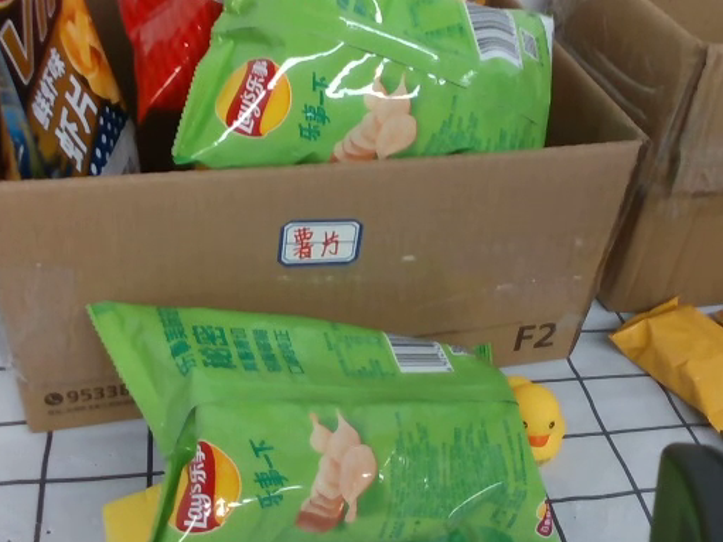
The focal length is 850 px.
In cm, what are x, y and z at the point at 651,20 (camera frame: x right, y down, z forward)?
(15.5, -13.4, 45.9)

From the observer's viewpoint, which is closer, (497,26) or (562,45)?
(497,26)

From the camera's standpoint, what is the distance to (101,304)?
38.6cm

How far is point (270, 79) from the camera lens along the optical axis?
0.366m

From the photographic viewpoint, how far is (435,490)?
0.366 metres

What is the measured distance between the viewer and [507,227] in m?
0.424

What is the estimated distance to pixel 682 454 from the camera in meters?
0.104

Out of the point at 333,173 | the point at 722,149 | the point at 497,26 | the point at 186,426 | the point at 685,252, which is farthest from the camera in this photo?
the point at 685,252

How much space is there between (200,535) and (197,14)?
24.5 cm

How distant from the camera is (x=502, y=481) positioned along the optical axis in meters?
0.381

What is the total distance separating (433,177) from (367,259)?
0.053m

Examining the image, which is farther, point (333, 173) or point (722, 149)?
point (722, 149)

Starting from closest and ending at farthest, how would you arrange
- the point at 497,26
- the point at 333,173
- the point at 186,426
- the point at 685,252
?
1. the point at 186,426
2. the point at 333,173
3. the point at 497,26
4. the point at 685,252

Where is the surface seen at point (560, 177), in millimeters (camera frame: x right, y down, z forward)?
(97, -45, 413)

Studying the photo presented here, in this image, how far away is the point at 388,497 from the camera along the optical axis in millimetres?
355

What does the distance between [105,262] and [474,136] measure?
178mm

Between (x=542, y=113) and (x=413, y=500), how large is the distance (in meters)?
0.204

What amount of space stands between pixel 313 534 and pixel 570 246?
0.204 meters

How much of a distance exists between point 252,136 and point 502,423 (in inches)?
6.79

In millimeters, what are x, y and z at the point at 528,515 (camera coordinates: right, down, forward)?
(77, 113, 390)

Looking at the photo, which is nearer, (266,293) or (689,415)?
(266,293)

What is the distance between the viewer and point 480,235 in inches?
16.68

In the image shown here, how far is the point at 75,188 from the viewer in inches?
13.82
